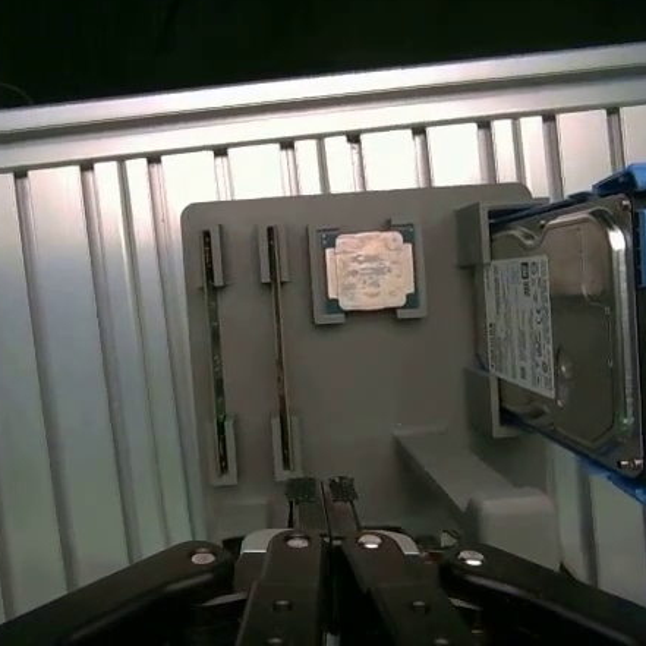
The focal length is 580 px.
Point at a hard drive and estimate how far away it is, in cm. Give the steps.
Position in the image: (585, 352)
Endpoints: (578, 201), (590, 459)
Apparent size = √((590 - 578)² + (459 - 201)²) = 258 px
Actual size ≈ 10.0 cm
Distance = focal length × actual size / apparent size = 580 × 10.0 / 258 = 22.5 cm
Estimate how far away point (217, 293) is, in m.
0.334
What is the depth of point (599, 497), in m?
0.350
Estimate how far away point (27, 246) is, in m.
0.341
